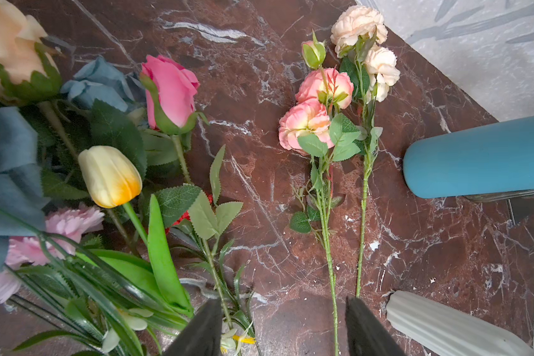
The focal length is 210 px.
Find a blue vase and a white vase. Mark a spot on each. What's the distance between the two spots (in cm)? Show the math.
Blue vase: at (531, 152), depth ≈ 24.0 cm
White vase: at (485, 349), depth ≈ 23.4 cm
Gap in the image plane ≈ 21.2 cm
Depth gap = 24.0 − 23.4 = 0.6 cm
Straight-line distance = √(gap in the image plane² + depth gap²) = √(21.2² + 0.6²) = 21.2 cm
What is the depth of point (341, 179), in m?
0.337
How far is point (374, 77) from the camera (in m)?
0.322
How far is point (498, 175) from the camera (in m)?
0.271
